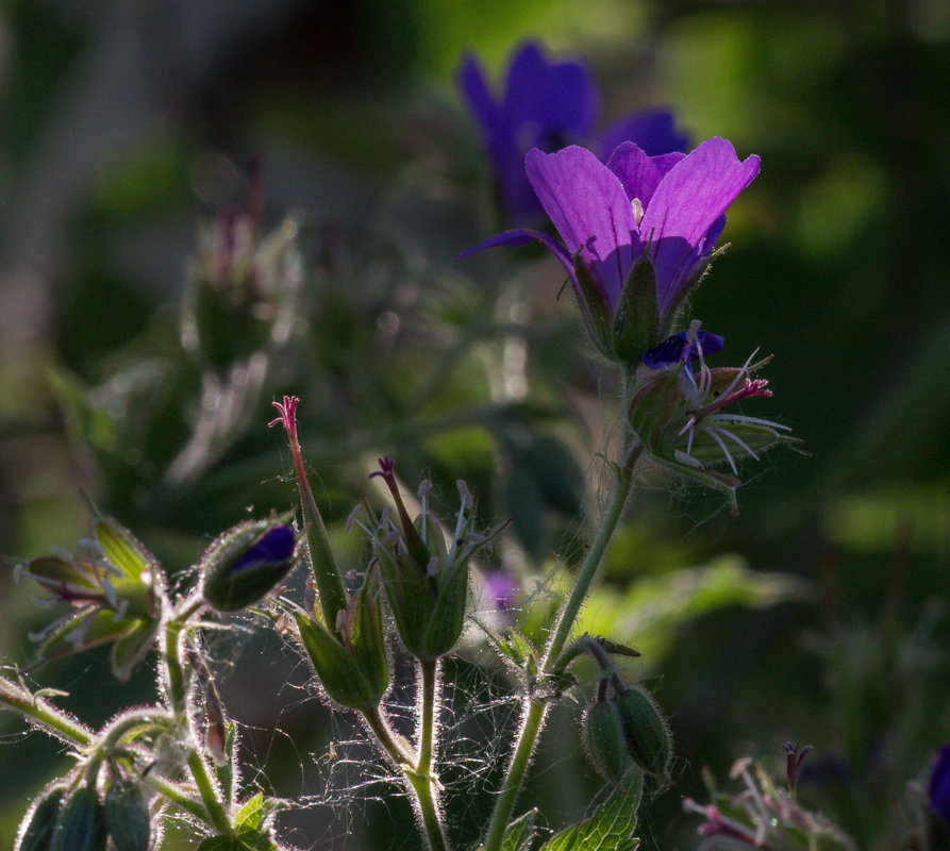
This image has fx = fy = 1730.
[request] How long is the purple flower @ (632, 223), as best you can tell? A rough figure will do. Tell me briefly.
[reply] It comes to about 3 centimeters.
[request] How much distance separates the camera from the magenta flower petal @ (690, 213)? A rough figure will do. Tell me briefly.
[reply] Roughly 16 centimeters from the viewpoint.
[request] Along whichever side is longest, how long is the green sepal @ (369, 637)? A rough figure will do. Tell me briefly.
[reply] Around 1 centimeter, longest side.
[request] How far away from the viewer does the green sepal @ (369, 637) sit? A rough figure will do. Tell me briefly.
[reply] 16 centimeters, roughly.
